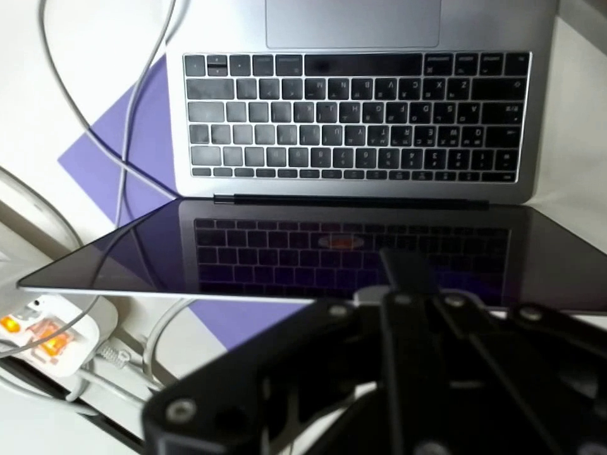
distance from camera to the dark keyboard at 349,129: 15.0 in.
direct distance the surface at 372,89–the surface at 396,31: 1.9 in.
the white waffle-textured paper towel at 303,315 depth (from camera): No white waffle-textured paper towel in view.
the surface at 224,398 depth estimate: 3.5 in.
